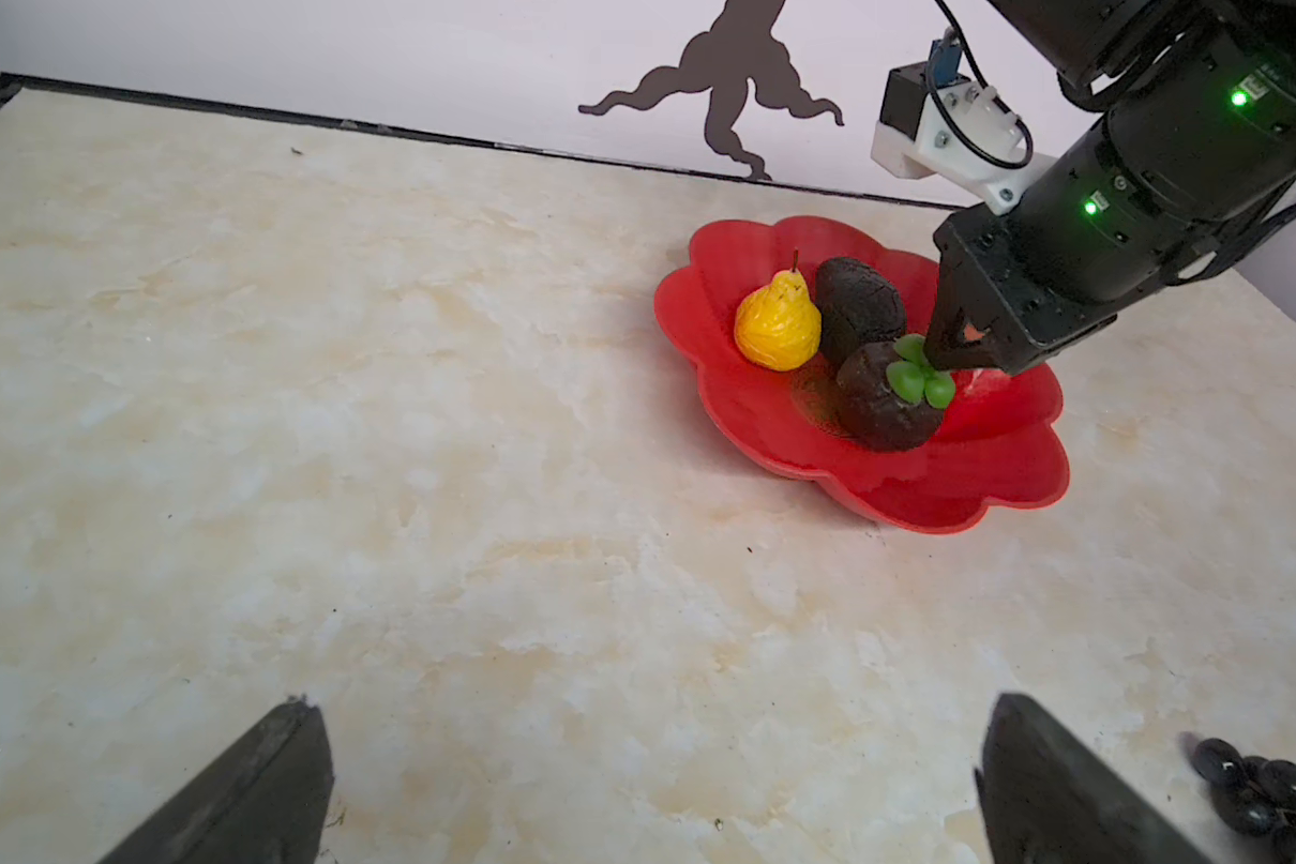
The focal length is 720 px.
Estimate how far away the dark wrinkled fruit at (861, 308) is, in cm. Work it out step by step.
Real span ≈ 5.1 cm
Endpoints: (821, 315), (901, 303)
Span in pixels = √((901 - 821)² + (315 - 303)²) = 81 px
Distance from the camera = focal length · real span / span in pixels = 720 · 5.1 / 81 = 45.3 cm
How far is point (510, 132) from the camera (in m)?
0.634
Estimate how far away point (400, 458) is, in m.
0.362
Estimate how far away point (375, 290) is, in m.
0.444
